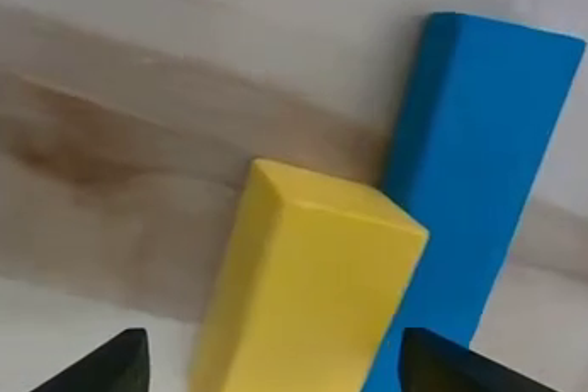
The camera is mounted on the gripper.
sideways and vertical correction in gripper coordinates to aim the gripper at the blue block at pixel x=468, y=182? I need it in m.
right: 0.039 and up: 0.031
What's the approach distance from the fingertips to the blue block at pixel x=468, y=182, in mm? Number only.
20
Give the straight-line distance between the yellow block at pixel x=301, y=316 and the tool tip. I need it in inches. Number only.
0.3
